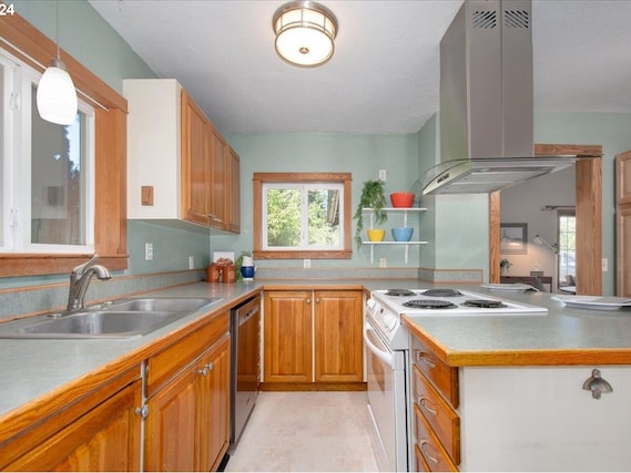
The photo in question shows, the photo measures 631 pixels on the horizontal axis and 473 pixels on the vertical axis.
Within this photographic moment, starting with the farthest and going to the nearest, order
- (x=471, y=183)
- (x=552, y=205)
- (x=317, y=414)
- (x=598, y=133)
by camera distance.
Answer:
(x=552, y=205), (x=598, y=133), (x=317, y=414), (x=471, y=183)

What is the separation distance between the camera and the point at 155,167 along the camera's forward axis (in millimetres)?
1955

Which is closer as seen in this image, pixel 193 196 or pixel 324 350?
pixel 193 196

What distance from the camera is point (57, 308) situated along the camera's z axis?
4.76 ft

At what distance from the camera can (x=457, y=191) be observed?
7.20ft

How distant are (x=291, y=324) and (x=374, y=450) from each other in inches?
45.7

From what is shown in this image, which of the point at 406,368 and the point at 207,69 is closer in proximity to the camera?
the point at 406,368

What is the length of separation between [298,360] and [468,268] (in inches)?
65.2

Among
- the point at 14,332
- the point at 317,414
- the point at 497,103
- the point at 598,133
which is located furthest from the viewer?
the point at 598,133

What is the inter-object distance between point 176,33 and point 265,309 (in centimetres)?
202

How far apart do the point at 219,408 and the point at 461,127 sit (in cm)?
187

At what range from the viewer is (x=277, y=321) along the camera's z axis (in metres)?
2.85

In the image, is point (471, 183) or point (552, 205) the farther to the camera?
point (552, 205)

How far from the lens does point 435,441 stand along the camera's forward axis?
1.08m

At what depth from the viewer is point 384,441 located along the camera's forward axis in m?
1.63

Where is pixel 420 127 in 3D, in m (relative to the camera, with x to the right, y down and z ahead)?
(1.03, -1.06, 3.31)

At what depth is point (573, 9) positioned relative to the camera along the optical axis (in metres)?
1.69

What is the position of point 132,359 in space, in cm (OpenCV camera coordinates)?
(-47, 32, 88)

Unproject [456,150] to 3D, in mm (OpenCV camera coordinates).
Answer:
(745, -457, 1787)

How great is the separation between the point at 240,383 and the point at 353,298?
1.18 metres

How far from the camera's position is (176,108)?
1965 millimetres

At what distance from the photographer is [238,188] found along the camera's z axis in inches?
133

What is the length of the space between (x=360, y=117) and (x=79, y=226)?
2.32 meters
